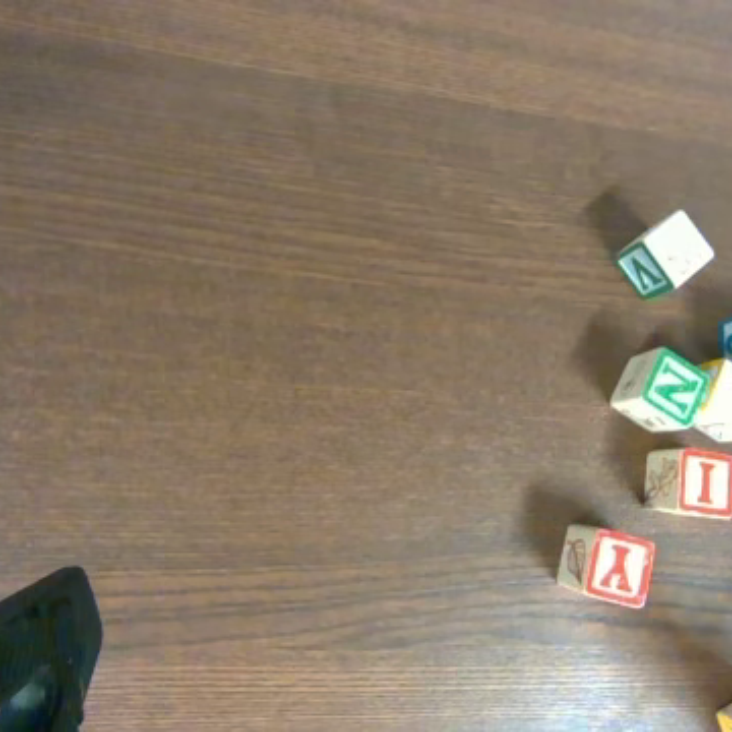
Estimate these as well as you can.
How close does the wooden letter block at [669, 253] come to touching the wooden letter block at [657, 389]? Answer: ~3 centimetres
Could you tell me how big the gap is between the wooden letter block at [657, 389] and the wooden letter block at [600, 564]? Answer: ~6 centimetres
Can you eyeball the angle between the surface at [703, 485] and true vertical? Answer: ~89°
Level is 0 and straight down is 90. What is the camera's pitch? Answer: ~77°
